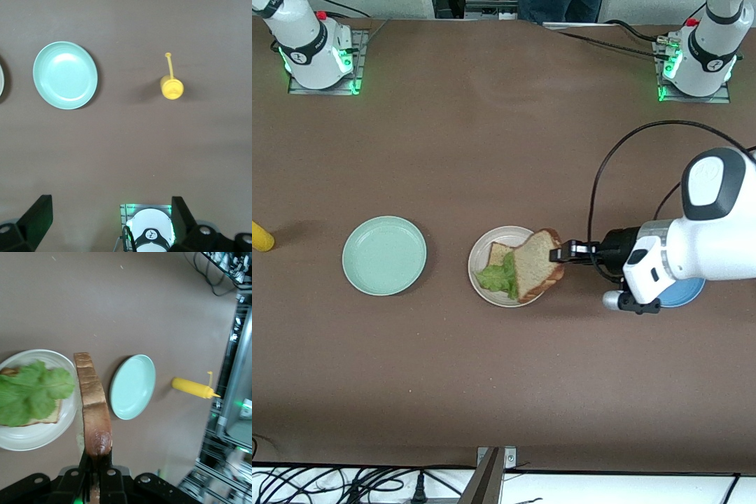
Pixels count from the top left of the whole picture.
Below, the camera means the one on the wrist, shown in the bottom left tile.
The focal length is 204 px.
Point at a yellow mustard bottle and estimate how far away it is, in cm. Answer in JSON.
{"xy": [193, 387], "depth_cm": 76.6}
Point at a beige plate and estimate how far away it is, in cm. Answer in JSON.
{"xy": [24, 438], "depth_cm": 39.7}
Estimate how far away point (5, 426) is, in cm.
35.5
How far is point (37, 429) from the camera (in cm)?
41.3
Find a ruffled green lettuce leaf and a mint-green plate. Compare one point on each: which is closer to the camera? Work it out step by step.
Ruffled green lettuce leaf: pixel (27, 390), depth ≈ 35.3 cm
Mint-green plate: pixel (133, 386), depth ≈ 62.9 cm
Comparison: 35.3 < 62.9
Answer: ruffled green lettuce leaf
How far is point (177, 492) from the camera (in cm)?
9.8
